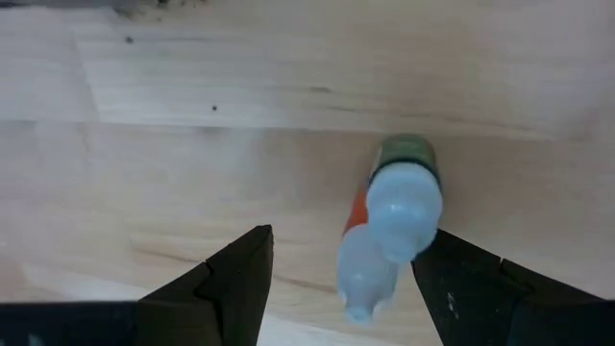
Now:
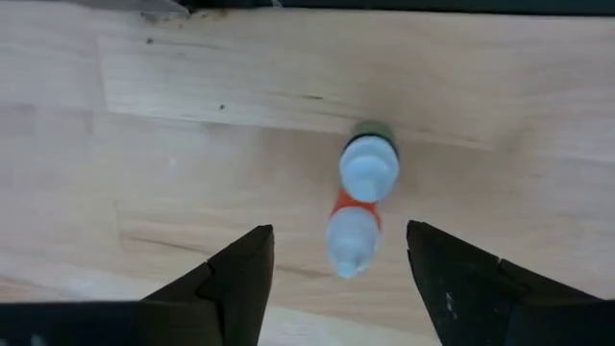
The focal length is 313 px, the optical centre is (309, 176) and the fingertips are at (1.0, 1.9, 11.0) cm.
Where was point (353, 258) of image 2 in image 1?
[367, 301]
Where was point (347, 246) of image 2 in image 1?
[359, 283]
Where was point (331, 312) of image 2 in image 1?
[356, 331]
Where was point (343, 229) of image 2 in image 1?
[355, 261]
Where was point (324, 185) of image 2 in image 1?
[341, 193]
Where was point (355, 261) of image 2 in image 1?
[369, 306]
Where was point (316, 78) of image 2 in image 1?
[324, 66]
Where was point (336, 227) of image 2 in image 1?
[348, 255]
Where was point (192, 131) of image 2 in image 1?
[187, 137]
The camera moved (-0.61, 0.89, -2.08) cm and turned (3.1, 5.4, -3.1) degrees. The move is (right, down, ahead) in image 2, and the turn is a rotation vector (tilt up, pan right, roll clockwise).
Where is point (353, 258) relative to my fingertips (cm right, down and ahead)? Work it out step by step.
Match in image 1: (367, 301)
Lens distortion: small
Without the rotation = (367, 301) rotated by (-3.1, -5.4, 3.1) degrees = (331, 322)
Shift in y = 322 − 258 = 64 px
Pixels from centre = 322 − 176 = 146 px
Depth = (focal length × move down − pixels from centre × move ahead) ÷ shift = (313 × 0.89 − 146 × (-2.08)) ÷ 64 = (278.57 − (-303.68)) ÷ 64 = 582.25 ÷ 64 = 9.1 cm
Right of the camera = (x − centre x) × depth ÷ focal length = (353 − 309) × 9.1 ÷ 313 = 1.3 cm
Down from the camera = (y − centre y) × depth ÷ focal length = (258 − 176) × 9.1 ÷ 313 = 2.4 cm
From the fingertips = (right, down, depth) − fingertips = (1.3, 2.4, 9.1) − (1.0, 1.9, 11.0) = (0.3, 0.5, -1.9) cm
Would the fingertips close on that exact spot? yes
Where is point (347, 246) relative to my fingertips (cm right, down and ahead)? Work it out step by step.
Match in image 1: (359, 283)
Lens distortion: small
Without the rotation = (359, 283) rotated by (-3.1, -5.4, 3.1) degrees = (323, 303)
Shift in y = 303 − 246 = 57 px
Pixels from centre = 303 − 176 = 127 px
Depth = (focal length × move down − pixels from centre × move ahead) ÷ shift = (313 × 0.89 − 127 × (-2.08)) ÷ 57 = (278.57 − (-264.16)) ÷ 57 = 542.73 ÷ 57 = 9.5 cm
Right of the camera = (x − centre x) × depth ÷ focal length = (347 − 309) × 9.5 ÷ 313 = 1.2 cm
Down from the camera = (y − centre y) × depth ÷ focal length = (246 − 176) × 9.5 ÷ 313 = 2.1 cm
From the fingertips = (right, down, depth) − fingertips = (1.2, 2.1, 9.5) − (1.0, 1.9, 11.0) = (0.2, 0.2, -1.5) cm
Would the fingertips close on that exact spot? yes
